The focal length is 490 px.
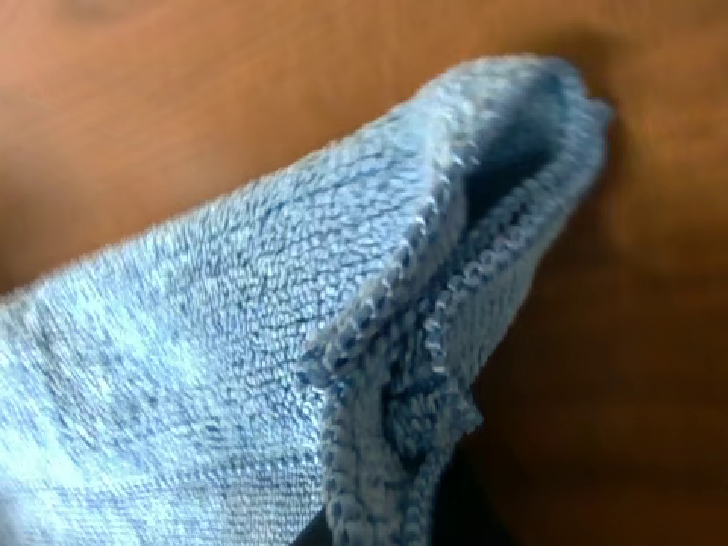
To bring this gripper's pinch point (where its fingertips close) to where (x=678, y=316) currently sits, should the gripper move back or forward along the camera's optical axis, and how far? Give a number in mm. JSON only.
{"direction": "back", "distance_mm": 18}

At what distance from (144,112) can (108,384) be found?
0.312ft

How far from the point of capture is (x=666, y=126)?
0.267 feet

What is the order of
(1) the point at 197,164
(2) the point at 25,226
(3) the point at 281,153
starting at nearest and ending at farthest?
(3) the point at 281,153
(1) the point at 197,164
(2) the point at 25,226

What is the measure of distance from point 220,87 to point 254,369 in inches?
3.61

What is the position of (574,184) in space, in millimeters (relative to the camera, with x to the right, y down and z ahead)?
(37, -16, 84)

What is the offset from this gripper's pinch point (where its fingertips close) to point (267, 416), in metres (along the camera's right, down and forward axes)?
(-0.031, 0.000, 0.025)

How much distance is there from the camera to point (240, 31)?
0.157 m

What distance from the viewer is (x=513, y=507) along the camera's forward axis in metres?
0.087

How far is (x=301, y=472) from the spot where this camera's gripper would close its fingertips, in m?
0.032

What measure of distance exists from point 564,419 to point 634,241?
3.3 centimetres

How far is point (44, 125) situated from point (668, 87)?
9.70 inches

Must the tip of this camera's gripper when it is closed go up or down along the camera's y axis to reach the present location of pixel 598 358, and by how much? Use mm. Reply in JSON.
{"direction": "up", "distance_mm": 19}

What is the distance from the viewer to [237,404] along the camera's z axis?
0.125 meters

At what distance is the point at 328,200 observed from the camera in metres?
0.108

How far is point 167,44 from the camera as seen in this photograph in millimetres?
180

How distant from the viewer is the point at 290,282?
4.52 inches

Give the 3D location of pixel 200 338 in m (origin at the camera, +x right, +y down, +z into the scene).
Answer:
(-0.042, 0.017, 0.131)

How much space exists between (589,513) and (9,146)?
28.5cm

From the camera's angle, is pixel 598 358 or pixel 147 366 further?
pixel 147 366

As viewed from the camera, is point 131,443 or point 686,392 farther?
point 131,443

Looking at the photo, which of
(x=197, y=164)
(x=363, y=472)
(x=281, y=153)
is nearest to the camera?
(x=363, y=472)

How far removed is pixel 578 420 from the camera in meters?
0.083

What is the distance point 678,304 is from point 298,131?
10.1 centimetres

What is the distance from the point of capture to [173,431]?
0.457ft

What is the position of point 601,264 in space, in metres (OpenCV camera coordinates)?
(0.042, -0.001, 0.084)

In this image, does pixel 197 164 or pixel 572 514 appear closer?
pixel 572 514
